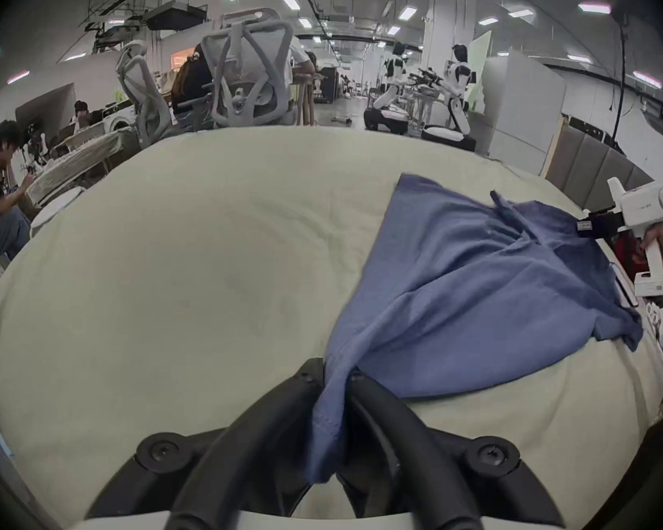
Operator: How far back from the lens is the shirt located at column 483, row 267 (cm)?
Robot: It's about 21.0 cm away.
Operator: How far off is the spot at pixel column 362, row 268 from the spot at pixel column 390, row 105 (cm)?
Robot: roughly 412.5 cm
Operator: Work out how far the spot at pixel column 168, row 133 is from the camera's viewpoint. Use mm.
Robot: About 1065 mm.
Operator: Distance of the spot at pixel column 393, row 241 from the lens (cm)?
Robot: I'd say 26.1 cm.
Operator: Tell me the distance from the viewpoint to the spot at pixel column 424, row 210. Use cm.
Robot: Depth: 31.5 cm.
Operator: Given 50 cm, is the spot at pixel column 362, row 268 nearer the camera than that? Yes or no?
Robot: yes
